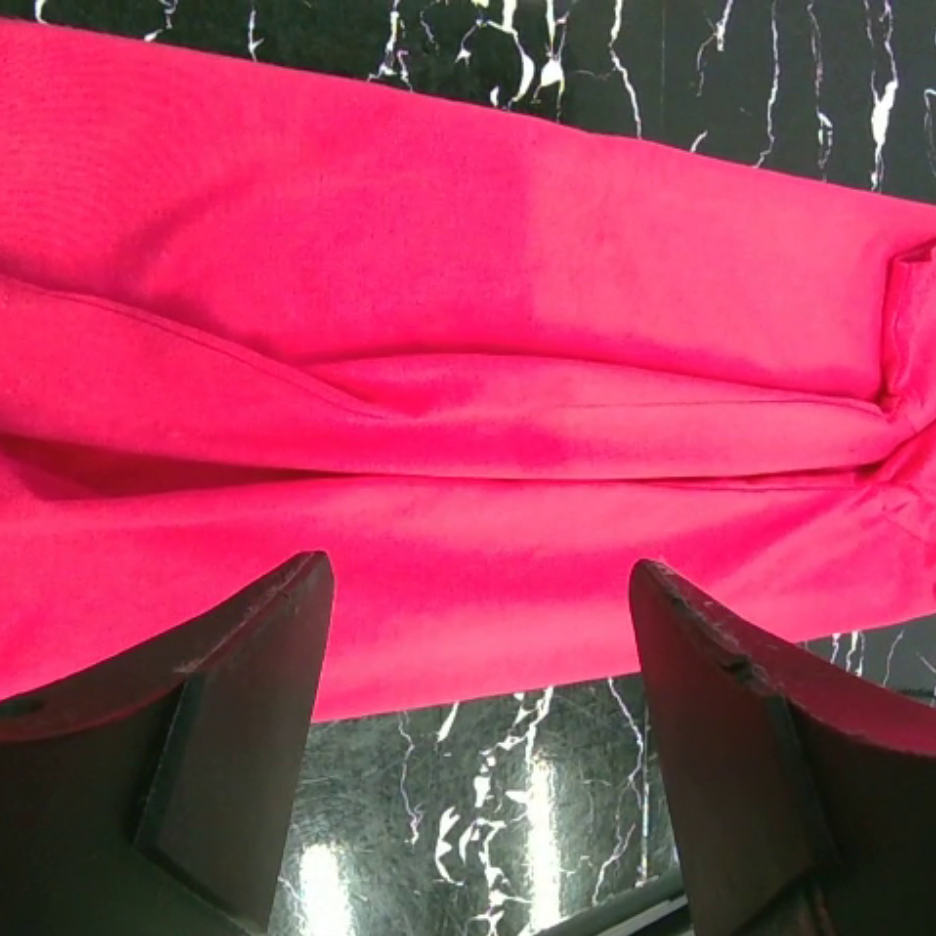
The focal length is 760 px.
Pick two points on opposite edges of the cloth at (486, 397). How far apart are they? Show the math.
Physical size ~ 21.0 cm
Edge pixels: (486, 110), (486, 692)
Size in pixels = 692 - 110 = 582 px
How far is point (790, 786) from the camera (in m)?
0.072
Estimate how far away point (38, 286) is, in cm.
19.6
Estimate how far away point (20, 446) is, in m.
0.201
